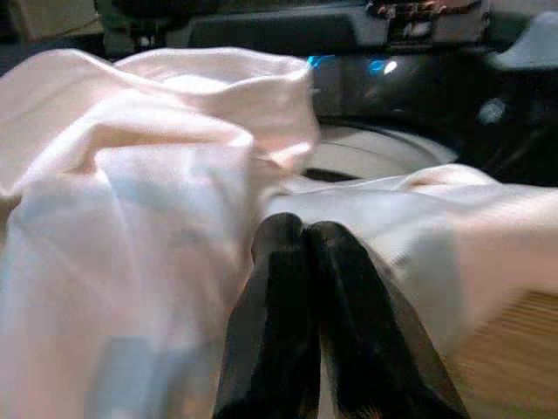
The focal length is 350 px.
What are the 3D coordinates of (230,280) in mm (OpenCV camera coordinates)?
(-13, 20, 94)

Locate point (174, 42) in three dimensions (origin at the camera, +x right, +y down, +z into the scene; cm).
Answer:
(-14.7, -22.8, 49.8)

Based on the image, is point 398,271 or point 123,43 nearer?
point 398,271

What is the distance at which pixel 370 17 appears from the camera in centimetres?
40.8

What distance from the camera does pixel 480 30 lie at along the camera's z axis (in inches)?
14.90

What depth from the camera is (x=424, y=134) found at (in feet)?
1.415

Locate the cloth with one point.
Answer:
[158, 174]

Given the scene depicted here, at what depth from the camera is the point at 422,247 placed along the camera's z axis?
0.307ft

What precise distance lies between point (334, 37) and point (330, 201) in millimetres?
380

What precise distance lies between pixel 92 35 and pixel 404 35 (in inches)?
17.28

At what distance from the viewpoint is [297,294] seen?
6.4 cm

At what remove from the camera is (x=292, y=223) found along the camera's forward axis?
0.294 ft

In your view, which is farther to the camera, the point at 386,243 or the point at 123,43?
the point at 123,43

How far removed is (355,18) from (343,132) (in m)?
0.172

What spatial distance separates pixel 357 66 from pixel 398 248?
0.403 metres

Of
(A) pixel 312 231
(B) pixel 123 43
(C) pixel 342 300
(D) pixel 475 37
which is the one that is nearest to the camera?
(C) pixel 342 300

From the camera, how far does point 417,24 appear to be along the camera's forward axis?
39.6 centimetres

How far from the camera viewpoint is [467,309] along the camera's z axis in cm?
9.3
